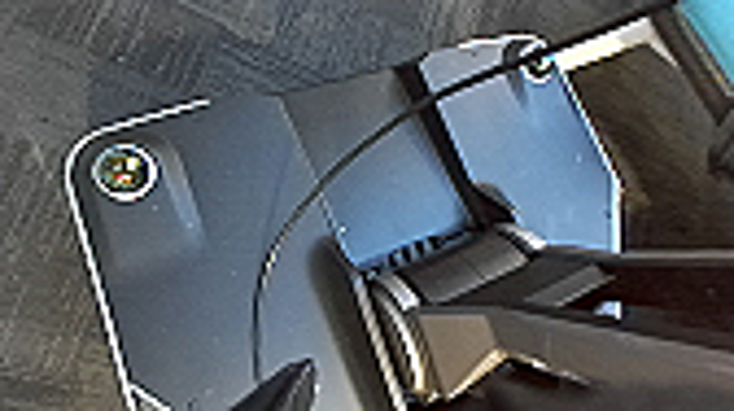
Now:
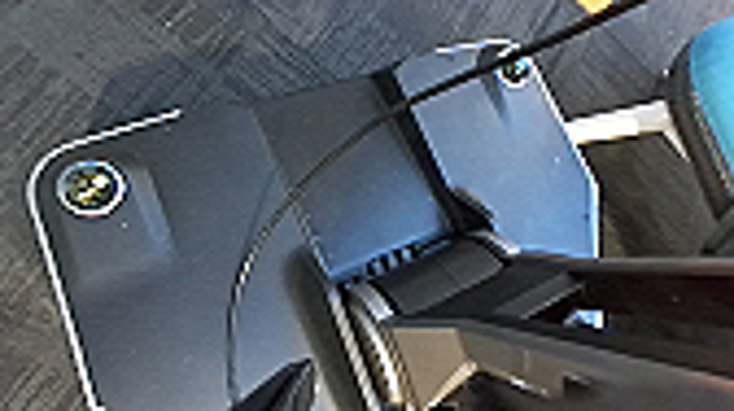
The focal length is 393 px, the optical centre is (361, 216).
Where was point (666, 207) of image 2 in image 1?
[659, 108]
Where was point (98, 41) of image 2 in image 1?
[53, 101]
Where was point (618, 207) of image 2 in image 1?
[613, 121]
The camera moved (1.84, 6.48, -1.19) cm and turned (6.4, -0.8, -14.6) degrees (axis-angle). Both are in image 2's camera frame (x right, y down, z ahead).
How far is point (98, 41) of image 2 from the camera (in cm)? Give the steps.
Same point in image 1: (53, 101)
Lens distortion: small
Corrected for the turn = (53, 101) rotated by (-6.4, 0.8, 14.6) degrees = (104, 79)
Shift in y = 79 − 41 = 38 px
Pixels from centre = 79 − 216 = -137 px
Depth = (focal length × move down − pixels from centre × move ahead) ÷ shift = (393 × 6.48 − (-137) × (-1.19)) ÷ 38 = (2546.64 − 163.03) ÷ 38 = 2383.61 ÷ 38 = 62.7 cm
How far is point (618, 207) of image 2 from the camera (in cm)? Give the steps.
Same point in image 1: (613, 121)
Lens distortion: small
Corrected for the turn = (613, 121) rotated by (-6.4, 0.8, 14.6) degrees = (628, 232)
Shift in y = 232 − 207 = 25 px
Pixels from centre = 232 − 216 = 16 px
Depth = (focal length × move down − pixels from centre × move ahead) ÷ shift = (393 × 6.48 − 16 × (-1.19)) ÷ 25 = (2546.64 − (-19.04)) ÷ 25 = 2565.68 ÷ 25 = 102.6 cm
